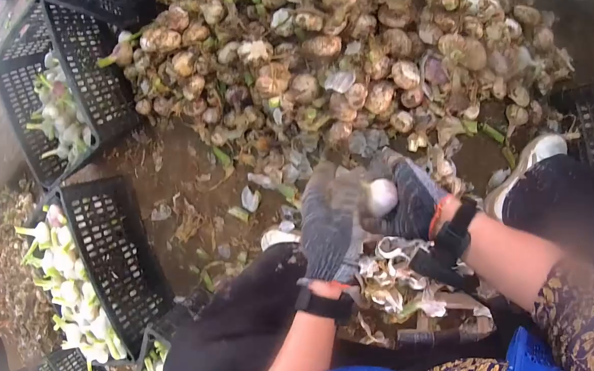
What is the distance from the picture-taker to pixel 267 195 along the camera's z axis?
655 millimetres

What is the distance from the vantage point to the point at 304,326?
0.294 metres

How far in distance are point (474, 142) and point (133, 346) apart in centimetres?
88.8

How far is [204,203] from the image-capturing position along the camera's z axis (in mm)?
698

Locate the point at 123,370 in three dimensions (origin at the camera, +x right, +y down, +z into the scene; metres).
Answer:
(-0.704, 0.686, 0.919)

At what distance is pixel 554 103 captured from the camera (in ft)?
1.581

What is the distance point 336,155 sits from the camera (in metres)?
0.607

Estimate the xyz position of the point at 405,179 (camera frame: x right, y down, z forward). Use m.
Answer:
(0.127, -0.008, 0.353)

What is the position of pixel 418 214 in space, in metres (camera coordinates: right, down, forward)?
(0.139, 0.032, 0.339)

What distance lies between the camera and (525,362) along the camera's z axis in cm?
18.0

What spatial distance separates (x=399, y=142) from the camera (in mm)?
576

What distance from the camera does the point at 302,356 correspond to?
28.5cm

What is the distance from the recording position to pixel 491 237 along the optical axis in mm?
281
